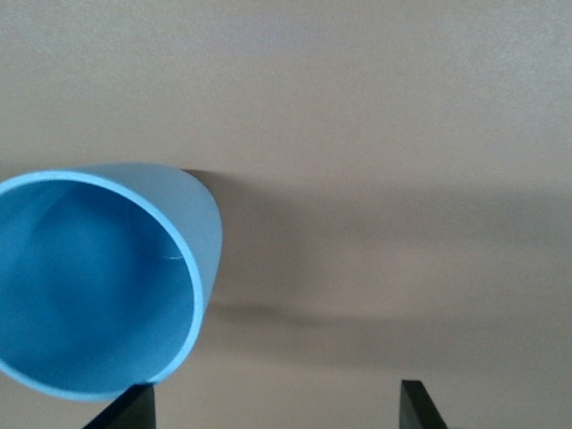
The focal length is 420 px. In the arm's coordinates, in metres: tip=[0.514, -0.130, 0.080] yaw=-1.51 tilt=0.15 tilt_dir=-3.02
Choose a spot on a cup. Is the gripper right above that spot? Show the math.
Cup: pixel (88, 263)
Going straight down, the gripper lands at: (287, 299)
Error right in the picture ≈ -0.090 m
Error up in the picture ≈ 0.040 m
Picture right, in the arm's axes = (cos(yaw), sin(yaw)) = (cos(-1.51), sin(-1.51)) = (0.061, -0.998)
Picture up, in the arm's axes = (-sin(yaw), cos(yaw)) = (0.998, 0.061)
Move = error right × picture right + error up × picture up = -0.090 × (0.061, -0.998) + 0.040 × (0.998, 0.061) = (0.034, 0.092) m
New position = tip + move = (0.514, -0.130) + (0.034, 0.092) = (0.548, -0.038) m
Length of the move = √(0.034² + 0.092²) = 0.098 m
Lined up (within 0.02 m)? 0.098 ≥ 0.02, so no
